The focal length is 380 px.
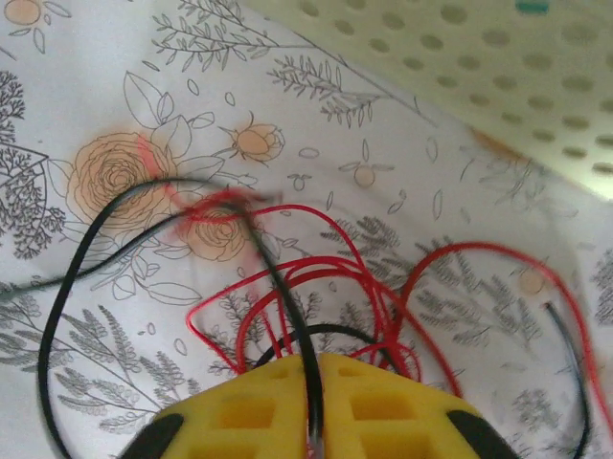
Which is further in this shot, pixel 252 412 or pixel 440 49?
pixel 440 49

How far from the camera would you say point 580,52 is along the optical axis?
4.02 inches

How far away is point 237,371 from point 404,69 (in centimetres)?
13.6

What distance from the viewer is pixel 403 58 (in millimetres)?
142

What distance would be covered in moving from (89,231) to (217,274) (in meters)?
0.05

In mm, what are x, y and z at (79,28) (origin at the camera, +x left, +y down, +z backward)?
(92, -81, -149)

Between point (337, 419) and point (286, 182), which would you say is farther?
point (286, 182)

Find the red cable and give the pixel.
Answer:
(321, 263)

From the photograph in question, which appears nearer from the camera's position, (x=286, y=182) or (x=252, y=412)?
(x=252, y=412)

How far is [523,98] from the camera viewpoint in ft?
0.43

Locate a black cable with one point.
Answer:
(288,306)

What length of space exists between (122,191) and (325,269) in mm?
85

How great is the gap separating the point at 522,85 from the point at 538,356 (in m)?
0.12

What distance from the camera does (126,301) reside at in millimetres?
143

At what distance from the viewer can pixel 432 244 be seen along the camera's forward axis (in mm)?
162

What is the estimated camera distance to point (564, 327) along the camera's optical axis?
168 mm

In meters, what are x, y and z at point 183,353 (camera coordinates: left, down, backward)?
(0.049, 0.048, -0.144)

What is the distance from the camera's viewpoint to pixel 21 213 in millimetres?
140

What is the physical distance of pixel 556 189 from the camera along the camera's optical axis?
173mm
